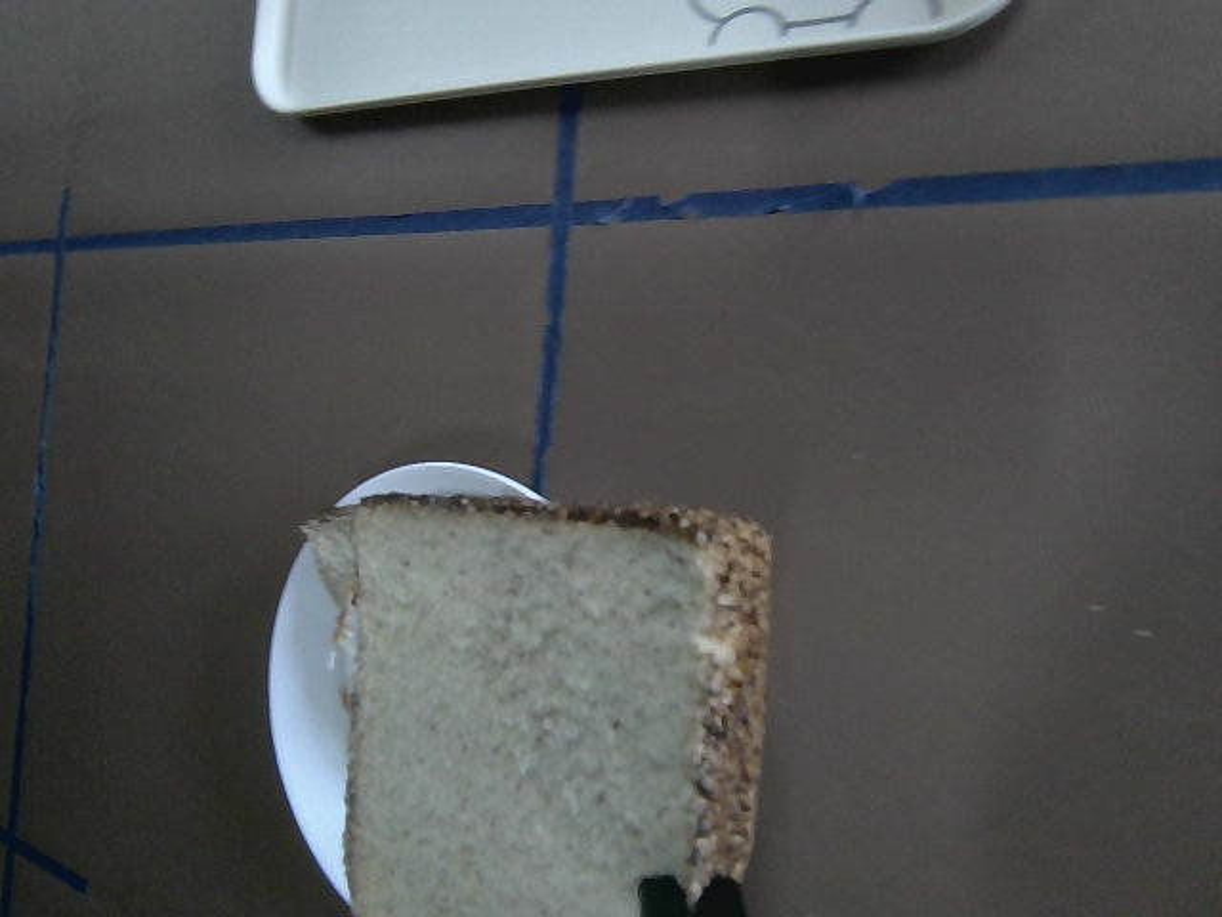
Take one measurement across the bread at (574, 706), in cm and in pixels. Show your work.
Real size ≈ 7.3 cm
Endpoints: (354, 706), (762, 706)
Size in pixels = 762 - 354 = 408 px
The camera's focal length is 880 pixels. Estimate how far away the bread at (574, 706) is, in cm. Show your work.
Distance from the camera = focal length × real size / size in pixels = 880 × 7.3 / 408 = 15.7 cm
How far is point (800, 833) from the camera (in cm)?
31.5
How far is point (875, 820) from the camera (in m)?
0.303
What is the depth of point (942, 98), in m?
0.304
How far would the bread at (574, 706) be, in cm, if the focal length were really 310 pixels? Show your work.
Distance from the camera = focal length × real size / size in pixels = 310 × 7.3 / 408 = 5.5 cm
